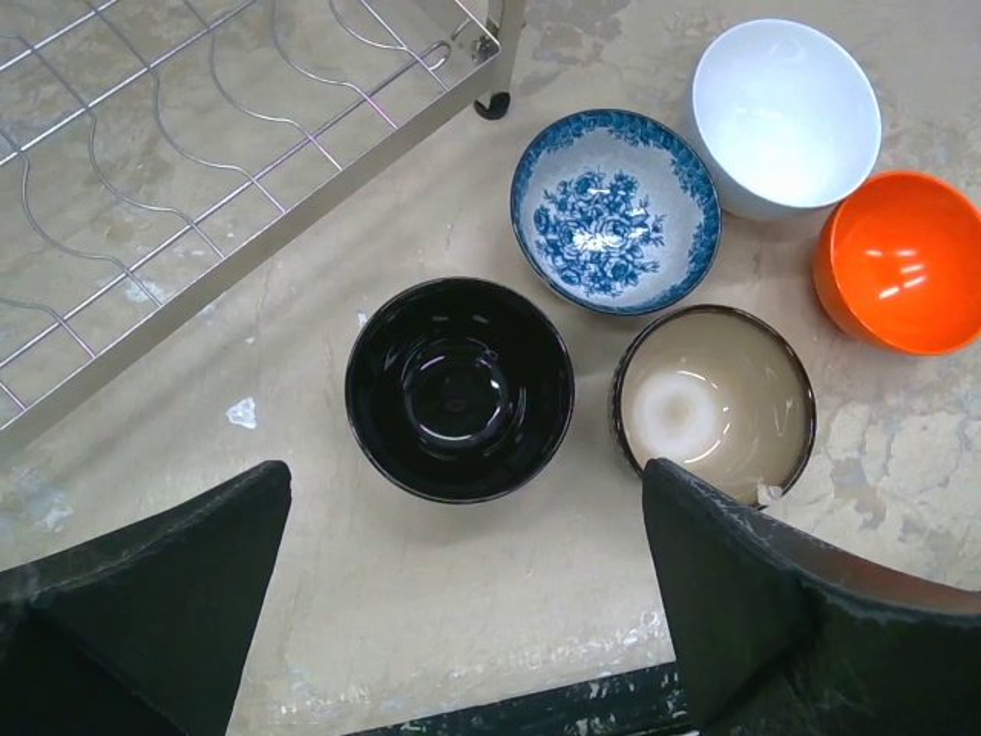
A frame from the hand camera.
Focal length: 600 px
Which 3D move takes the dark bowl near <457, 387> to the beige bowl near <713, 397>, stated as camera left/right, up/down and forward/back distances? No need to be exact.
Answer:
Right by 6 in / down by 0 in / forward by 1 in
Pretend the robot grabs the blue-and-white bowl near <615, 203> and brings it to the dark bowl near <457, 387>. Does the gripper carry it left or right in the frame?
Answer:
Left
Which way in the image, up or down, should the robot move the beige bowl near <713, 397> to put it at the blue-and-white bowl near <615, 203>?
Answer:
Up
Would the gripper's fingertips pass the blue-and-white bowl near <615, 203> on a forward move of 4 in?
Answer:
No
